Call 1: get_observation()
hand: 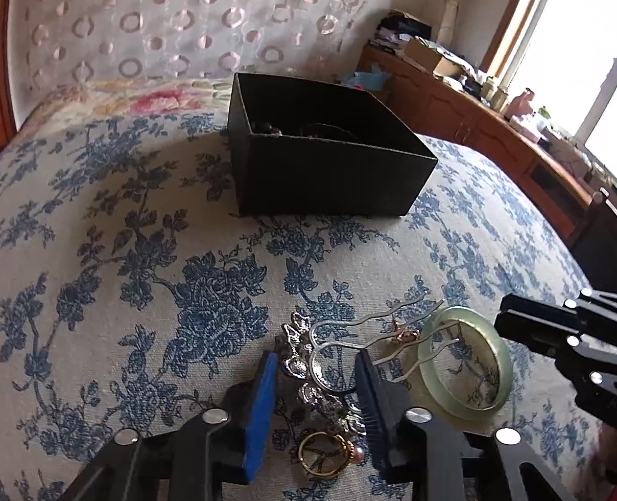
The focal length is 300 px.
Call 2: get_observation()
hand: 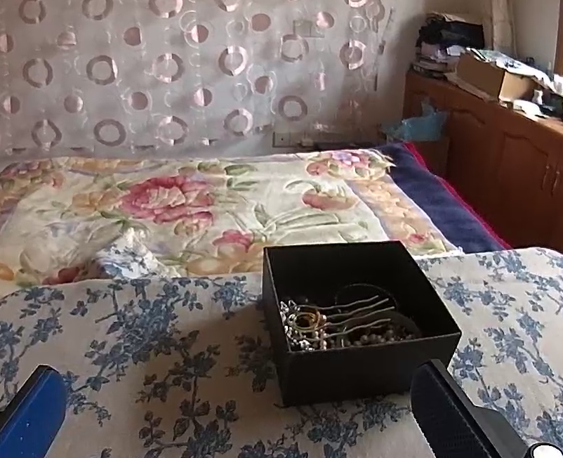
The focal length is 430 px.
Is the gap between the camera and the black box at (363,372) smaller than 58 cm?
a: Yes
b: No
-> a: Yes
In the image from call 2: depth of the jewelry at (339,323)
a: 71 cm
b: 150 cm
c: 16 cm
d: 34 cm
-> d: 34 cm
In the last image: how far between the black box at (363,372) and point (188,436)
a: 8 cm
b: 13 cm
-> b: 13 cm
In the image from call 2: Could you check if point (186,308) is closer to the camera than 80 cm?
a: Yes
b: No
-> a: Yes
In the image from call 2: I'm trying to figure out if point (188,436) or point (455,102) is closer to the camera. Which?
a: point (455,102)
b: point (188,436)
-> b: point (188,436)
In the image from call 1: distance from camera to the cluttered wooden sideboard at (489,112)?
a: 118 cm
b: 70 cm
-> a: 118 cm
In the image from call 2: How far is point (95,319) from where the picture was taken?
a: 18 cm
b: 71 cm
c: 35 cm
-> c: 35 cm
